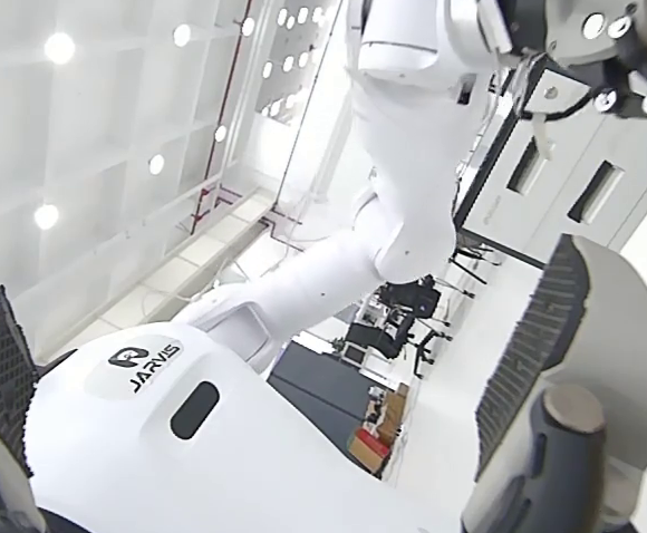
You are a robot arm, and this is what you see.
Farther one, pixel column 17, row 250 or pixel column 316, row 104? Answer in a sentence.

Pixel column 316, row 104, it's more distant.

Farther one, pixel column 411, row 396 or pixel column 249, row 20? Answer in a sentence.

Pixel column 249, row 20, it's more distant.

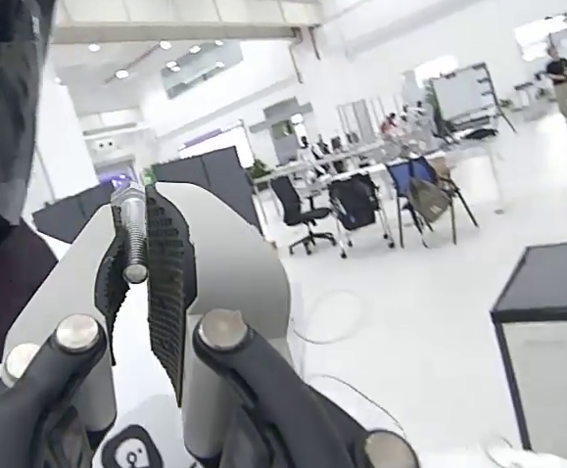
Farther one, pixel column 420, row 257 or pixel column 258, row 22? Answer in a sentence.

Pixel column 258, row 22, it's more distant.

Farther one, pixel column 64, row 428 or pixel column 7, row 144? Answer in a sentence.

Pixel column 7, row 144, it's more distant.

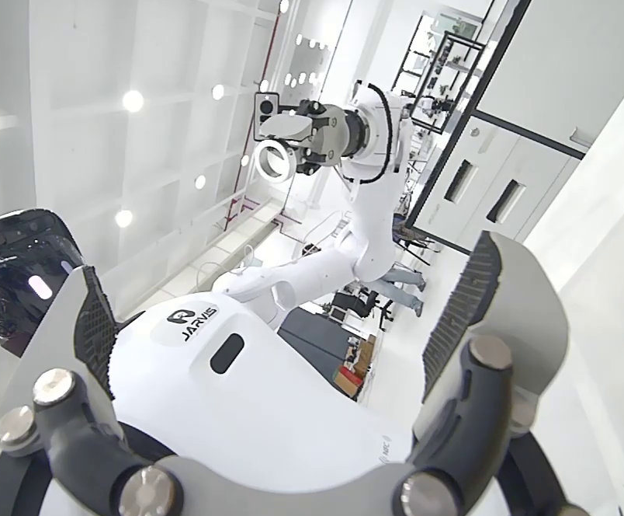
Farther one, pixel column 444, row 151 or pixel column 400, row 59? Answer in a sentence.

Pixel column 400, row 59, it's more distant.

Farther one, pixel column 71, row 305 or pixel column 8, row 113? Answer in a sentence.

Pixel column 8, row 113, it's more distant.

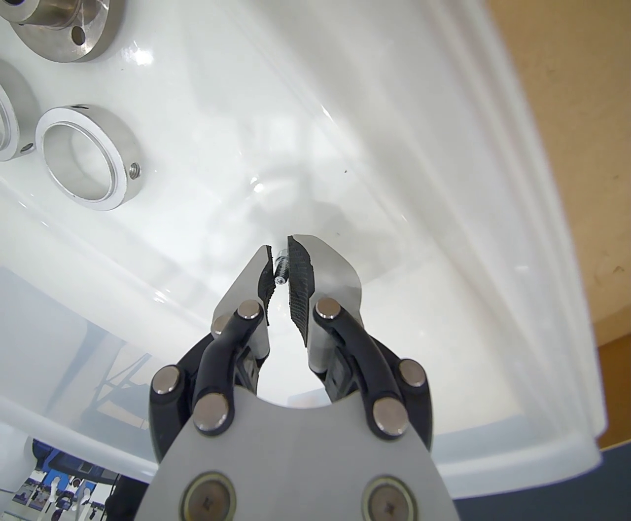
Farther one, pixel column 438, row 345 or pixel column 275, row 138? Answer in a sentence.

Pixel column 438, row 345, it's more distant.

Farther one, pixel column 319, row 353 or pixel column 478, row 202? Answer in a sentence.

Pixel column 478, row 202, it's more distant.

